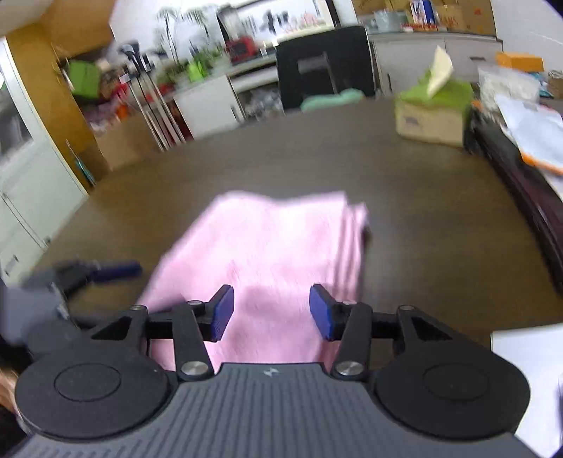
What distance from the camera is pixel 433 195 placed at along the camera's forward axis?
20.5 cm

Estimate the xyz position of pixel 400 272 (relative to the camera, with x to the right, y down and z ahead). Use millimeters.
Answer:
(87, 28, 163)

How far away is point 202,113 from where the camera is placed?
4.837 feet

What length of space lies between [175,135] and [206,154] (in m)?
1.173

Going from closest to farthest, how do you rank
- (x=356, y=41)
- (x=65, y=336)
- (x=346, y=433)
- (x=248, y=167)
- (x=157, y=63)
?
(x=346, y=433), (x=65, y=336), (x=248, y=167), (x=356, y=41), (x=157, y=63)

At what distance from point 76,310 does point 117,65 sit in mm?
2451

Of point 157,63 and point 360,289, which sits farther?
point 157,63

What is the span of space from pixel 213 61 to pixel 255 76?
34.0 centimetres

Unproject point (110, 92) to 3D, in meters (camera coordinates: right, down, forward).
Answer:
(-1.346, -1.162, 1.656)

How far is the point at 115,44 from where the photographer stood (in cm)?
161.8

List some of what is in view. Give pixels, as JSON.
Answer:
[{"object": "towel", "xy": [277, 242]}]

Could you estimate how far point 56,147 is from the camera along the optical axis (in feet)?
3.231

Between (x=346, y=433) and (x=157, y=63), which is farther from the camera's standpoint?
(x=157, y=63)

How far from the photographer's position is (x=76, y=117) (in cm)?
139.2

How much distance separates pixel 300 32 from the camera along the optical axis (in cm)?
142.4

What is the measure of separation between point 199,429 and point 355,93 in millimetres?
988

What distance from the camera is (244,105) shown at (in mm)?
1447

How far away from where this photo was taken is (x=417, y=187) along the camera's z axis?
220 mm
